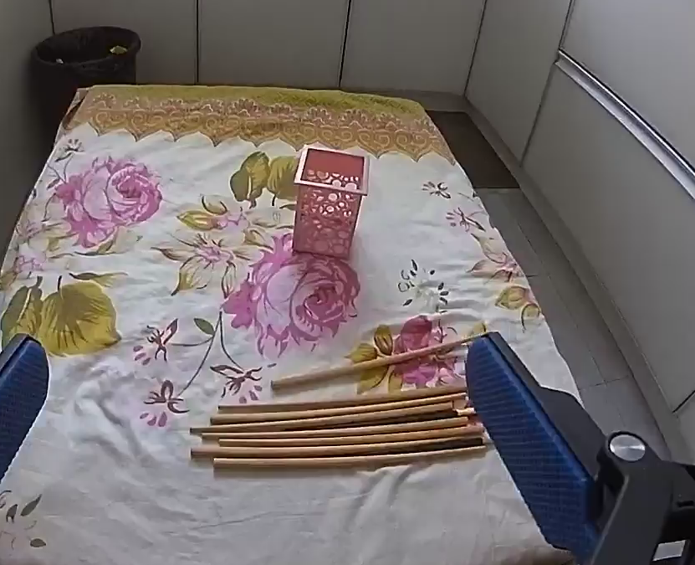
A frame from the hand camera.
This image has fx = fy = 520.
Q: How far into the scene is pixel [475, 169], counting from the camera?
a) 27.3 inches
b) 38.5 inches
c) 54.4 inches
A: c)
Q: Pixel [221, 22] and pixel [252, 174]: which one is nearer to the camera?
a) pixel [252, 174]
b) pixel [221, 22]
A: a)
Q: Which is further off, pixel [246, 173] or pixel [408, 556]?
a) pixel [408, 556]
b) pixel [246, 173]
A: b)
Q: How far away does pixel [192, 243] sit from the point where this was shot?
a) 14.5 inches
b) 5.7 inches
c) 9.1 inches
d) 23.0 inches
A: d)
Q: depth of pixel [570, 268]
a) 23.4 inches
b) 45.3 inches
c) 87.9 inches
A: b)
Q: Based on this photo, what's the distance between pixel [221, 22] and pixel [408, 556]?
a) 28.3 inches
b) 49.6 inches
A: b)
